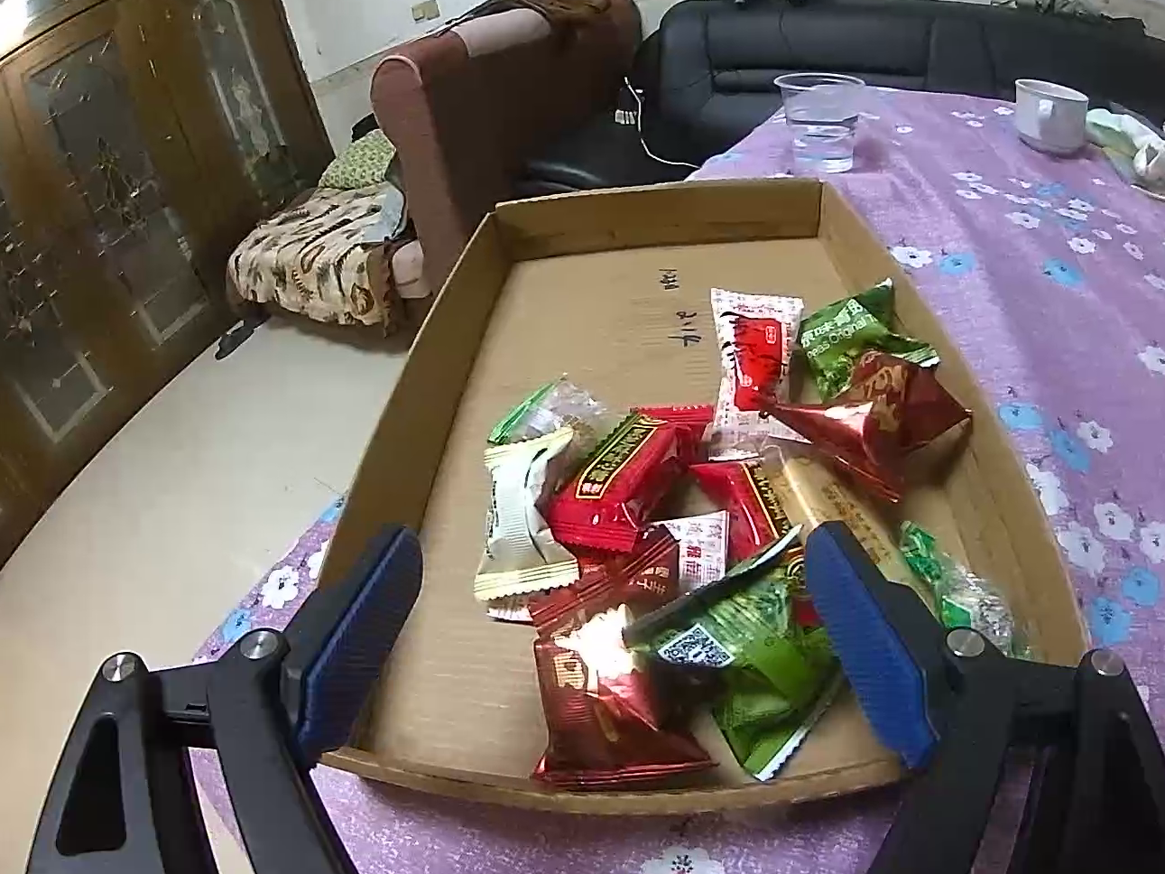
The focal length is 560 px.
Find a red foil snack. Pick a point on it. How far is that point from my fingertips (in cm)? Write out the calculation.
Where the fingertips would meet: at (609, 521), depth: about 13.1 cm
Red foil snack: at (601, 511), depth: about 15.4 cm
Ahead = object depth - fingertip depth = 15.4 - 13.1 = 2.3 cm
Right of the fingertips: about -0.2 cm
Down from the fingertips: about 0.3 cm
Straight-line distance = sqrt(ahead^2 + right^2 + down^2) = sqrt(2.3^2 + (-0.2)^2 + 0.3^2) = 2.3 cm
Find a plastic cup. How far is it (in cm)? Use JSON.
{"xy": [821, 104], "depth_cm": 38.1}
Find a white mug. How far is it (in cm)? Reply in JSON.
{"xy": [1047, 112], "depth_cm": 35.8}
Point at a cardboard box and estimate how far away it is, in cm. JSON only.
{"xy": [591, 287], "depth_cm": 30.1}
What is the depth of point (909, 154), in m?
0.411
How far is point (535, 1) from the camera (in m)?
1.252
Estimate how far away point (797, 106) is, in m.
0.390
